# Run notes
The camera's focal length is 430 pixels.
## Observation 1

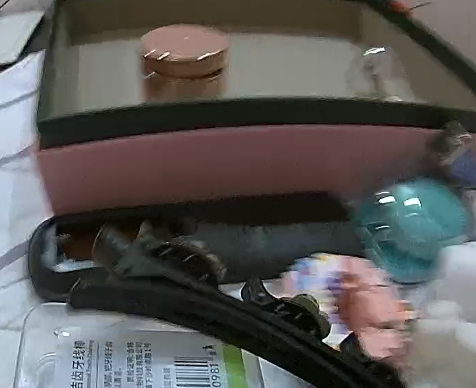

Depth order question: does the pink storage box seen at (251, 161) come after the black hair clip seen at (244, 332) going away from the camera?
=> yes
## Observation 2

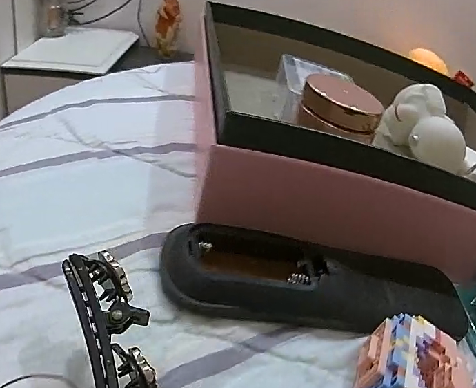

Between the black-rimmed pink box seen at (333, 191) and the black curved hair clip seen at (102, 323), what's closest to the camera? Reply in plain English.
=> Comparing the black-rimmed pink box seen at (333, 191) and the black curved hair clip seen at (102, 323), the smaller distance from the camera belongs to the black curved hair clip.
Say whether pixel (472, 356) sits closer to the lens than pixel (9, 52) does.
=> yes
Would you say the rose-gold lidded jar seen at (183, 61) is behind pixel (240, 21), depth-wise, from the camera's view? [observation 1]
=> no
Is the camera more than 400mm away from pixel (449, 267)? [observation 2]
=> no
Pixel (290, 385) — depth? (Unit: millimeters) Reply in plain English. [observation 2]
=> Pixel (290, 385) has a depth from the camera of 137mm.
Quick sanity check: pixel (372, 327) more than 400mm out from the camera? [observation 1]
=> no
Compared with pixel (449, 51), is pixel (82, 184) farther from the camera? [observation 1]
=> no
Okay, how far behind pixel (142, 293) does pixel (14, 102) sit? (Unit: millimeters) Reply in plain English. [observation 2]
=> The distance from the camera to pixel (14, 102) minus the distance to pixel (142, 293) comes out to 934mm.
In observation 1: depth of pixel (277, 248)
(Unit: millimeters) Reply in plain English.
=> The distance from the camera to pixel (277, 248) is 180mm.
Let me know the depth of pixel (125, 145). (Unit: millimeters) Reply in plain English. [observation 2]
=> Pixel (125, 145) appears at a camera distance of 233mm.
